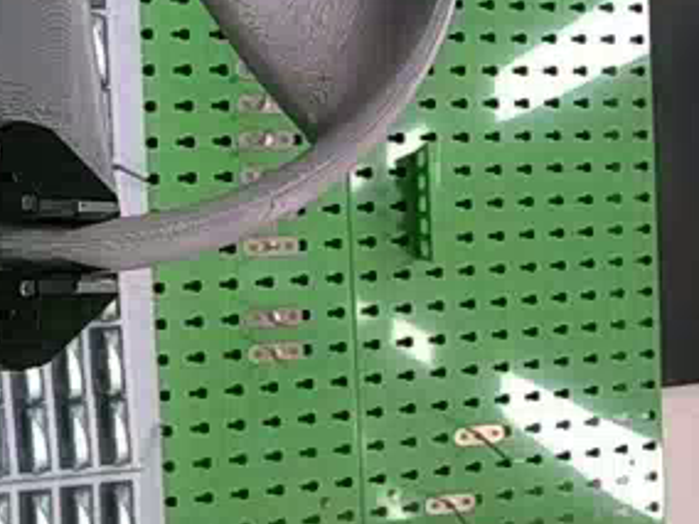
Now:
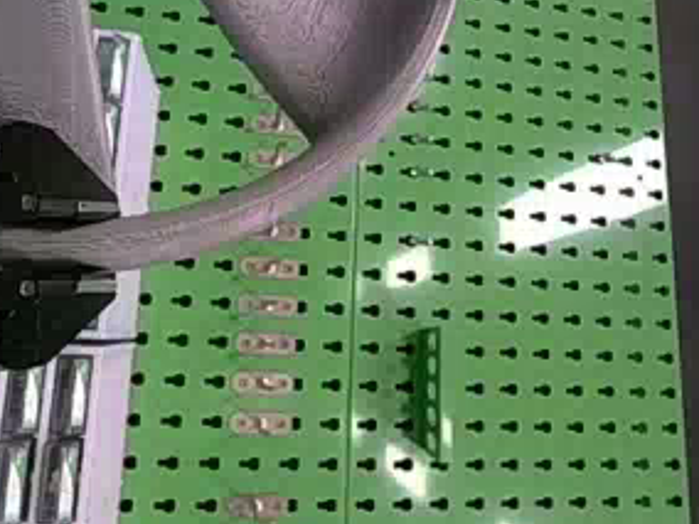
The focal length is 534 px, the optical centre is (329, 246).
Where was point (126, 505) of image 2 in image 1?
[161, 324]
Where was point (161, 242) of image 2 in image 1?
moved
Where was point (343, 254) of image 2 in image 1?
hidden
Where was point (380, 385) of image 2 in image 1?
[376, 205]
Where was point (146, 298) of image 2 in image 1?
[152, 142]
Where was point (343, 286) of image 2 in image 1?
hidden
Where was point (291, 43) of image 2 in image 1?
moved
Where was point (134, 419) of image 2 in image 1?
hidden
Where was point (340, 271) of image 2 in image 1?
hidden
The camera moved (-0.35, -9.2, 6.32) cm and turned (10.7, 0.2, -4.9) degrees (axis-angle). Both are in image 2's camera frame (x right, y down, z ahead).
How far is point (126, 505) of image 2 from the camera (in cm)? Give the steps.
Match in image 1: (161, 324)
Lens distortion: small
Corrected for the turn = (161, 324) rotated by (-10.7, -0.2, 4.9) degrees = (141, 414)
Parallax in y = 414 − 505 = -91 px
Pixels from centre = 414 − 246 = 168 px
Depth = (focal length × move down − pixels from centre × move ahead) ÷ parallax = (534 × (-9.2) − 168 × 6.32) ÷ (-91) = (-4912.8 − 1061.76) ÷ (-91) = -5974.56 ÷ (-91) = 65.7 cm
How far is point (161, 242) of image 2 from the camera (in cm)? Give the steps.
Match in image 1: it moved, so can't triangulate
Estimated depth ≈ 14.2 cm
